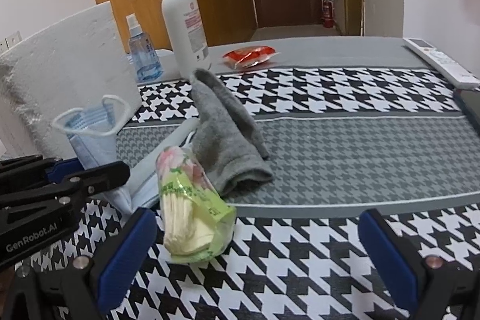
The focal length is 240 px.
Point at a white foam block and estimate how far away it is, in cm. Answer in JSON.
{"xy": [73, 63], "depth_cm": 19.8}
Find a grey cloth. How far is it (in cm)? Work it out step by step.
Position in the image: (228, 144)
Endpoints: (192, 139), (252, 118)
Size in the image = sqrt((252 - 192)^2 + (139 - 118)^2) = 64 px
True size: about 4.7 cm
Distance = focal length * true size / size in the image = 240 * 4.7 / 64 = 17.6 cm
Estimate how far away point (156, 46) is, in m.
1.41
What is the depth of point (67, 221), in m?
0.09
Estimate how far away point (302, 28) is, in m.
3.30
